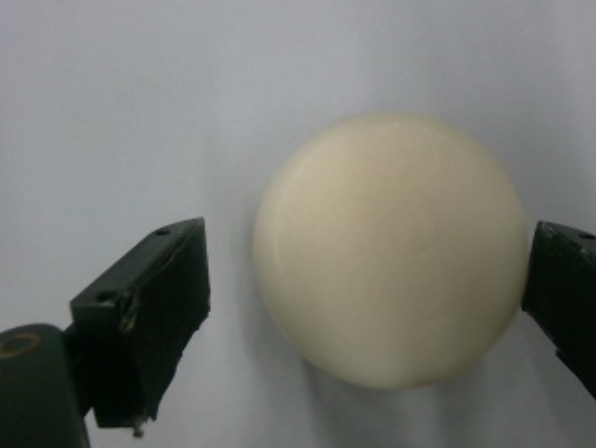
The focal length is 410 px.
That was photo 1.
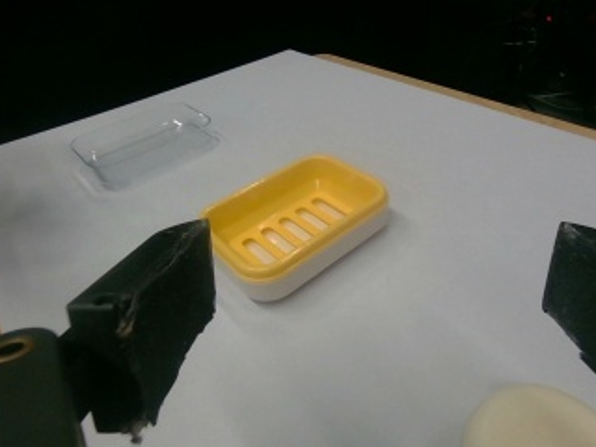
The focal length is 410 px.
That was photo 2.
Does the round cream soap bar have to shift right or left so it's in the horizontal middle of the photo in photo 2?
Left

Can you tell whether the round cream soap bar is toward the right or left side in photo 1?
Right

